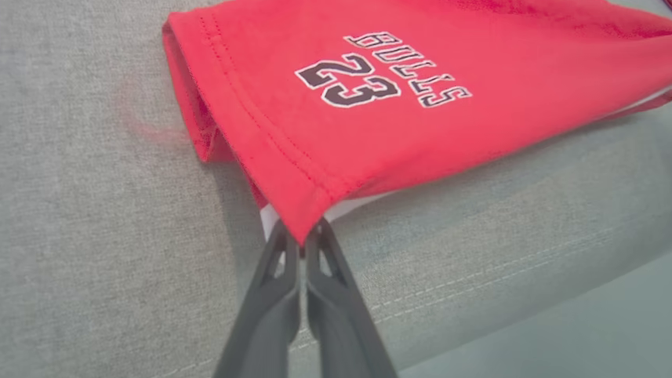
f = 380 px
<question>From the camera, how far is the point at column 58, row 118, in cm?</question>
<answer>The point at column 58, row 118 sits about 14.1cm away.</answer>
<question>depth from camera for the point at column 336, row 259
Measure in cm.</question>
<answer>I'd say 8.8cm.</answer>
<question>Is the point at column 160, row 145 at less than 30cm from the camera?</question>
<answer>Yes</answer>
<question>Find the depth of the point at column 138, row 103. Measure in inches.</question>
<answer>It's roughly 6.1in from the lens.</answer>
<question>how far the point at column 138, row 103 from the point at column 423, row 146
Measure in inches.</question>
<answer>Around 4.6in, point to point.</answer>
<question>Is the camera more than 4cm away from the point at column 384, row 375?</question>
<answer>Yes</answer>
